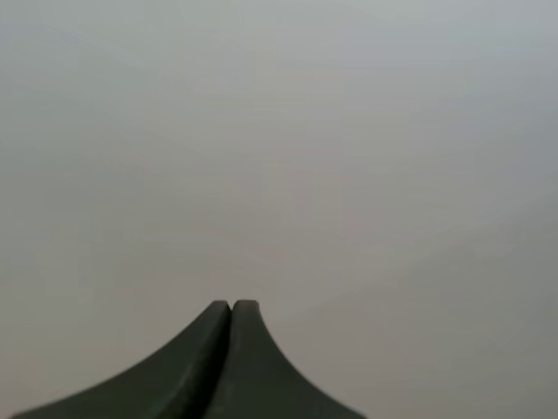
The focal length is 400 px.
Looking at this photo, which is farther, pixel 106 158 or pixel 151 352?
pixel 151 352

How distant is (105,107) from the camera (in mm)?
377

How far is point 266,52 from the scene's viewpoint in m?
0.358

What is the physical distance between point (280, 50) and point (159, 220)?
201mm

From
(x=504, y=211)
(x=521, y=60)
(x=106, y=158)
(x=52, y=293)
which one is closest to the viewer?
(x=521, y=60)

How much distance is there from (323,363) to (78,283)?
0.914 ft

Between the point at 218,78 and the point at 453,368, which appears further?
the point at 453,368

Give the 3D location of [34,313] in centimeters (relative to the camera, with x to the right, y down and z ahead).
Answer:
(-27.8, 11.8, 45.1)

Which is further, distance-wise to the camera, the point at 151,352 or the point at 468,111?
the point at 151,352

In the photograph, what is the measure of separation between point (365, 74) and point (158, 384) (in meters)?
0.339

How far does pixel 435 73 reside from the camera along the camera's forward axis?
1.134 ft

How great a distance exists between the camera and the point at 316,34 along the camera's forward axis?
35.2 centimetres

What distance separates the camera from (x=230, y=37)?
14.04 inches

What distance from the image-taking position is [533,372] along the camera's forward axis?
1.325ft

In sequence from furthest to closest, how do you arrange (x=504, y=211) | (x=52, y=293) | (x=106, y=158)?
(x=52, y=293) → (x=106, y=158) → (x=504, y=211)

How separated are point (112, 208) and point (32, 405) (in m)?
0.293

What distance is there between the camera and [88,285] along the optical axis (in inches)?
17.01

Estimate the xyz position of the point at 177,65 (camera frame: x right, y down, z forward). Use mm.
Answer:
(-92, -131, 362)

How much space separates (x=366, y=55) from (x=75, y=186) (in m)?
0.308

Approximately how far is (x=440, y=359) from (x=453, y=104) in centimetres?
25.5

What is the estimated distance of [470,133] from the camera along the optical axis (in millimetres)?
350

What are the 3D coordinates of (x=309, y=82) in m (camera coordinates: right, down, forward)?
(0.028, -0.114, 0.358)

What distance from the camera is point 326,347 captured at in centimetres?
42.1
